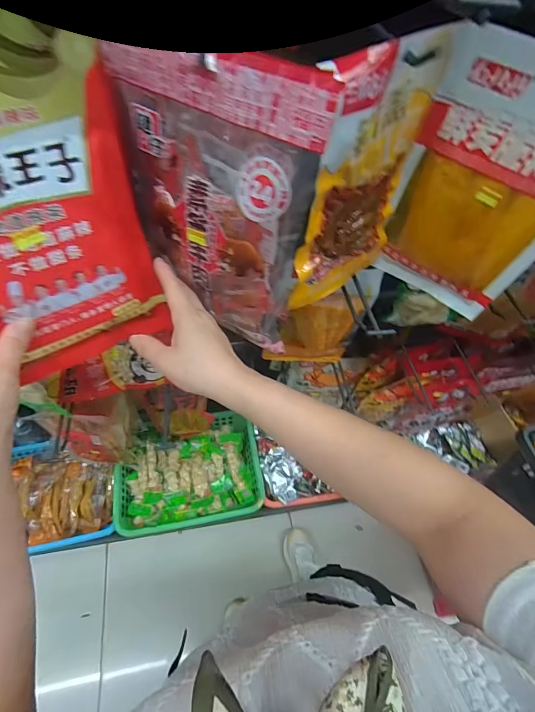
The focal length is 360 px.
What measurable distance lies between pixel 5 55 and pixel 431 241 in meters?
0.424

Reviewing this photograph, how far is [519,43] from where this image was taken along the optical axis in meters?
0.288

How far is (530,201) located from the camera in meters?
0.358

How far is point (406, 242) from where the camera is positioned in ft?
1.458

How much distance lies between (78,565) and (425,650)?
1.166 metres

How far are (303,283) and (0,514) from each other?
1.108 feet

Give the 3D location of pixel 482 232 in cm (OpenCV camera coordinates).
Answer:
(23.7, -13.6, 39.3)

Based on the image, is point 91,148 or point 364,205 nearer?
point 91,148

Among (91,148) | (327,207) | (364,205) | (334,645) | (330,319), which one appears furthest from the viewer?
(330,319)

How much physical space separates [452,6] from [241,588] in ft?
4.858

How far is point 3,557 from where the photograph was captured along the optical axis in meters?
0.273

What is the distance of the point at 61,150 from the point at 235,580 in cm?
126.4

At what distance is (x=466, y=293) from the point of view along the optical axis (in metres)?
0.455

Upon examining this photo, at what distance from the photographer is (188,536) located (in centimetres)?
118.3

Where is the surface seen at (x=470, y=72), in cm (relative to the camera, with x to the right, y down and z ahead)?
(18.0, -25.1, 31.5)

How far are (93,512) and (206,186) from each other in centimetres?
97.7

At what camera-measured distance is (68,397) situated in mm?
664

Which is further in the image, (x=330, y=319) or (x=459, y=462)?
(x=459, y=462)

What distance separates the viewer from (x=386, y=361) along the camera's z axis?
879mm

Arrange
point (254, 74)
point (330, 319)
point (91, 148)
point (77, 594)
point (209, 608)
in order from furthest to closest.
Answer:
point (209, 608), point (77, 594), point (330, 319), point (91, 148), point (254, 74)

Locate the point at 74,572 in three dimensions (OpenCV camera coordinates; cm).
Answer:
(-56.2, 63.3, 103.9)

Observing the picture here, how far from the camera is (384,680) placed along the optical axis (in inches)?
6.45

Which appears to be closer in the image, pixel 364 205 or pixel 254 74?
pixel 254 74
